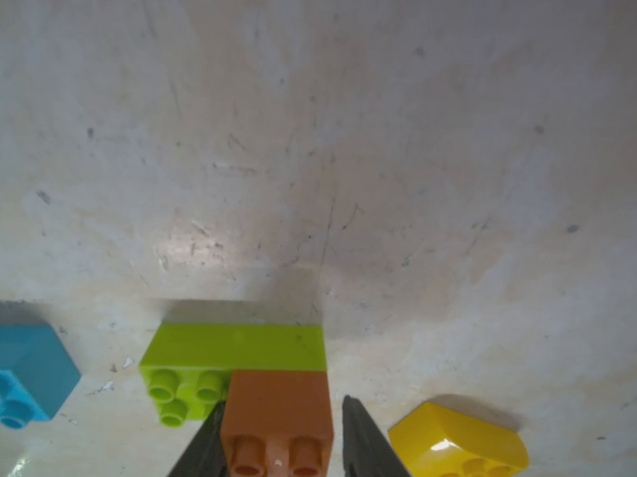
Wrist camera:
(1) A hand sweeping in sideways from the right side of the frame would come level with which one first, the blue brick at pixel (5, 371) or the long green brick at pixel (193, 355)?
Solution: the long green brick
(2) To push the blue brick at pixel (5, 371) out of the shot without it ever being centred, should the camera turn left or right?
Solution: right
